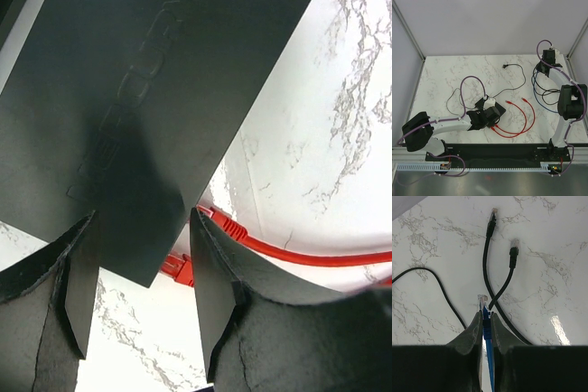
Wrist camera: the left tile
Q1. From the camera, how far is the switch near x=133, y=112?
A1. 15.5 cm

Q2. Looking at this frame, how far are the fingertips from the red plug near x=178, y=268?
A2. 4.6 cm

